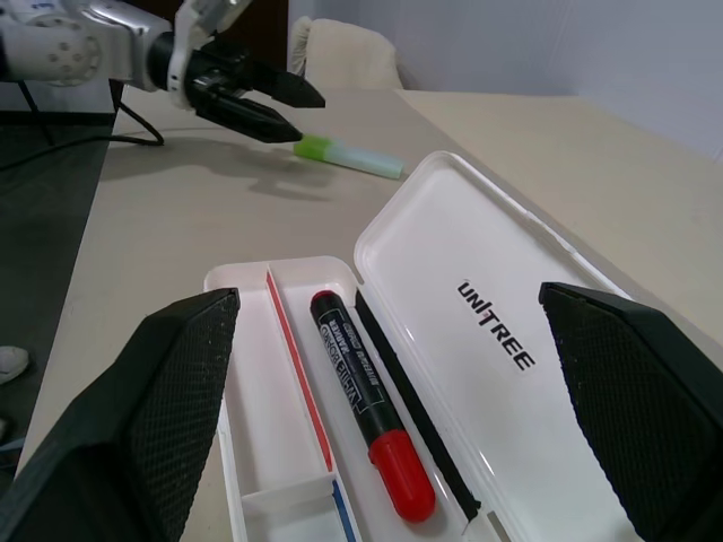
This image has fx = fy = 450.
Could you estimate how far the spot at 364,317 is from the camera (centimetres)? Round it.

26 centimetres

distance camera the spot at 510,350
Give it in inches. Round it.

7 inches

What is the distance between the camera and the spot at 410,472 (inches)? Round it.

7 inches

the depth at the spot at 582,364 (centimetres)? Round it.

9 centimetres

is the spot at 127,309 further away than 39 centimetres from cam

No

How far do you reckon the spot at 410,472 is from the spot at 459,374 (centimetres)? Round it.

5 centimetres

